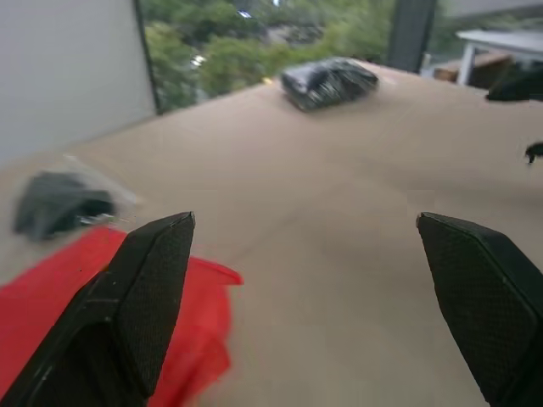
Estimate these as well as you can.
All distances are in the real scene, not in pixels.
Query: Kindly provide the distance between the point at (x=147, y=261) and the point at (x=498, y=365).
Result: Approx. 73 mm.
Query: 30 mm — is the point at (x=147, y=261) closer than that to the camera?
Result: No.
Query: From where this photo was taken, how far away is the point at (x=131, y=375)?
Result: Approx. 63 mm.
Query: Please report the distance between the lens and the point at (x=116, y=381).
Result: Approx. 62 mm.
